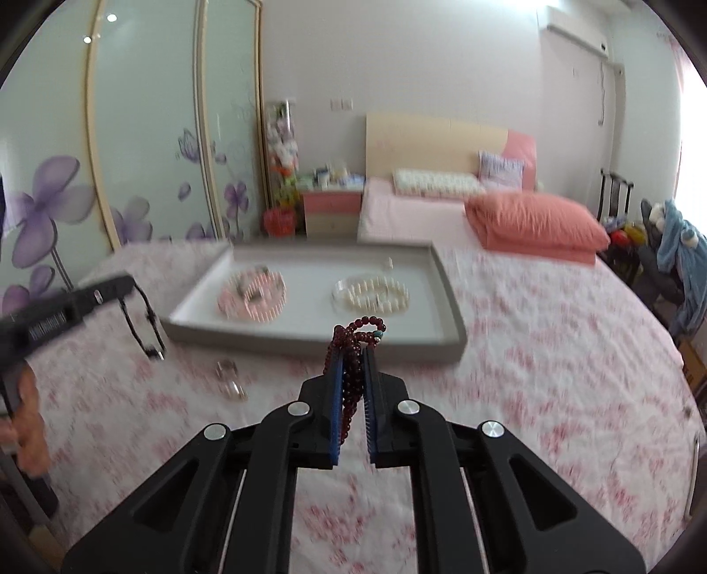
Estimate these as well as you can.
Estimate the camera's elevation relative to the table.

The lens's height over the table is 20.3 centimeters.

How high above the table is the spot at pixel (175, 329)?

The spot at pixel (175, 329) is 2.5 centimeters above the table.

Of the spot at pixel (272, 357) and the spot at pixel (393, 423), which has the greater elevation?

The one that's higher is the spot at pixel (393, 423).

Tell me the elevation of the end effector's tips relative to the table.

To bring its tips level with the table, the hand must descend 10.0 centimeters.

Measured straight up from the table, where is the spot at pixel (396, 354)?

Measured up from the table, the spot at pixel (396, 354) is at 1.9 centimeters.

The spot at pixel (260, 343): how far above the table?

Measured up from the table, the spot at pixel (260, 343) is at 2.3 centimeters.

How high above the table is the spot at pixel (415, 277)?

Relative to the table, the height of the spot at pixel (415, 277) is 0.0 centimeters.

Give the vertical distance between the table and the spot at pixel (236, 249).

Relative to the table, the height of the spot at pixel (236, 249) is 1.9 centimeters.

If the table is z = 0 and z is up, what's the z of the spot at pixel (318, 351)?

The spot at pixel (318, 351) is 1.8 centimeters above the table.

